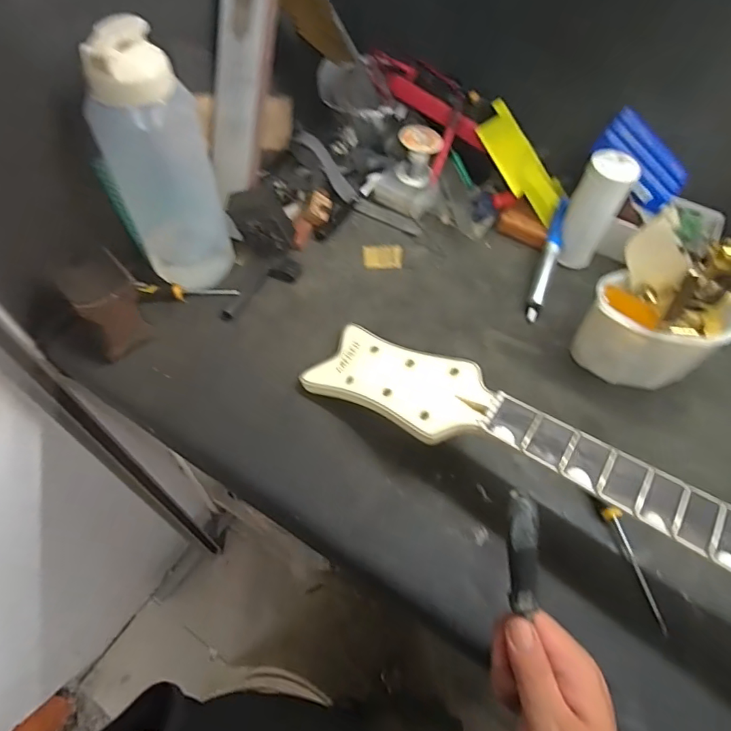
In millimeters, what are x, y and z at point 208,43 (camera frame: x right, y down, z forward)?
(-172, -351, 531)

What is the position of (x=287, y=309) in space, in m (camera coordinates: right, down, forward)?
(-0.092, -0.066, 0.572)

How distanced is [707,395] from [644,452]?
0.109 metres

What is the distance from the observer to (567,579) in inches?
17.12

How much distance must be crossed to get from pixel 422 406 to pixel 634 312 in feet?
0.726

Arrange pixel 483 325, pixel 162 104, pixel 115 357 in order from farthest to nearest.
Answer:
pixel 483 325
pixel 115 357
pixel 162 104

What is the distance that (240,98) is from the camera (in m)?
0.552

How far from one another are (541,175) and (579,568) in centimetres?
47.9

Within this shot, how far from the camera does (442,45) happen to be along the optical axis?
711 millimetres

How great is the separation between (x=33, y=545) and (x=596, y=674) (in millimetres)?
740

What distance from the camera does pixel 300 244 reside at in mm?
626

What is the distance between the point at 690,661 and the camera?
40.1cm

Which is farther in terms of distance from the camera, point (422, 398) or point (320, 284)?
point (320, 284)

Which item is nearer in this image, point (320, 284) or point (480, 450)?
point (480, 450)

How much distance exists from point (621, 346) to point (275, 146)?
507 mm

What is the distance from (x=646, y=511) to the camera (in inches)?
14.69

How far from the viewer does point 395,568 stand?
455 mm

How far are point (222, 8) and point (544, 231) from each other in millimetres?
448

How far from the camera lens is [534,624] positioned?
13.19 inches

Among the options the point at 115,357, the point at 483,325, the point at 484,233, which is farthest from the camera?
the point at 484,233

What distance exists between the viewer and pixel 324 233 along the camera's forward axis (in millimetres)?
639

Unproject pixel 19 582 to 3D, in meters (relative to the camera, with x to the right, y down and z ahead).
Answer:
(-0.512, 0.321, 0.720)
